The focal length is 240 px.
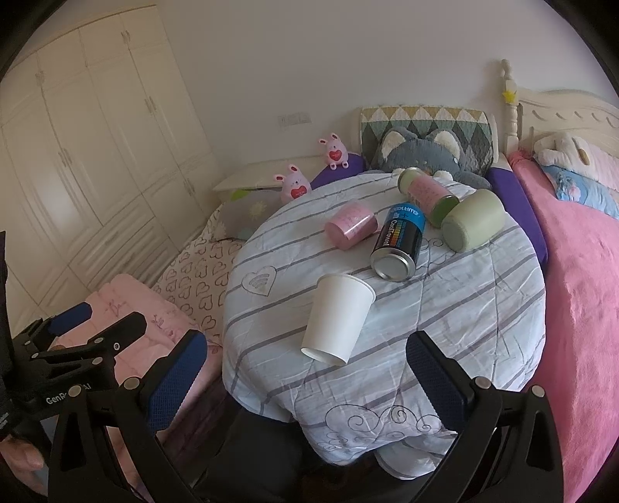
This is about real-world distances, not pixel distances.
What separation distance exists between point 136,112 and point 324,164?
152.2 centimetres

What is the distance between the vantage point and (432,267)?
1.031 feet

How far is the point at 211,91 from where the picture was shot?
4.717 feet

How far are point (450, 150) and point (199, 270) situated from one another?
1.386 meters

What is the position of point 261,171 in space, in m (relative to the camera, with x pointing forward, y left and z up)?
(1.626, 0.319, 0.679)

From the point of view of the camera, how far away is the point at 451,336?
0.756ft

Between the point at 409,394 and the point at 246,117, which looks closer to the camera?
the point at 409,394

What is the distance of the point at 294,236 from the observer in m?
0.460

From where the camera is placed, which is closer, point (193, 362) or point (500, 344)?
point (193, 362)

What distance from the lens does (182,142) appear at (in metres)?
1.645

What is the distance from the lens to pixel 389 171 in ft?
3.111

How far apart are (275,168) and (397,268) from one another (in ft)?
4.922

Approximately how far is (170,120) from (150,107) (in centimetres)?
23.7

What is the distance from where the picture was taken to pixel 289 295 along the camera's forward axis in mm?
352

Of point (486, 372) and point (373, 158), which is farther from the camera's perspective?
point (373, 158)

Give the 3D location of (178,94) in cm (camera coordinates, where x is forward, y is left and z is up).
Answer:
(143.9, 108.2, 146.4)

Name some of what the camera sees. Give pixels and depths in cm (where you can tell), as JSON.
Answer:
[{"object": "pink cup", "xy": [349, 226], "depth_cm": 36.4}, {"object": "round table", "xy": [464, 309], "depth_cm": 24.8}, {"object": "green cup", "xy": [474, 224], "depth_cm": 28.2}, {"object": "pink bottle", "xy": [427, 195], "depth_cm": 35.6}, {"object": "pink blanket", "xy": [580, 271]}, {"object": "white paper cup", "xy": [338, 317], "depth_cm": 24.1}]

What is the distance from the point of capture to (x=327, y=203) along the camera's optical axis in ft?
1.710
